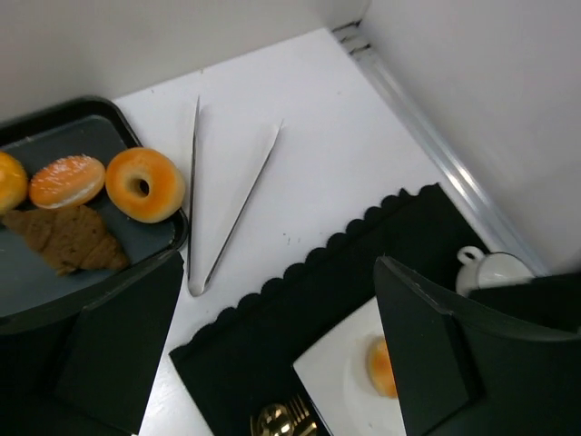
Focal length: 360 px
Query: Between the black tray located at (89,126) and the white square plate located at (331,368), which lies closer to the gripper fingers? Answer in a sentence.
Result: Between the black tray located at (89,126) and the white square plate located at (331,368), the closer to the fingers is the white square plate.
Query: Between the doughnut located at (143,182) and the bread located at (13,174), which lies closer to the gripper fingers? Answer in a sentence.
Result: Between the doughnut located at (143,182) and the bread located at (13,174), the closer to the fingers is the doughnut.
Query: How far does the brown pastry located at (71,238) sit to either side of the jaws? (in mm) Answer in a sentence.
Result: The sideways correction needed to align the end effector with the brown pastry located at (71,238) is 223mm to the left.
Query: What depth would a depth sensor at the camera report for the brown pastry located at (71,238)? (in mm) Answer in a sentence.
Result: From the viewpoint of this photo, the brown pastry located at (71,238) is 368mm away.
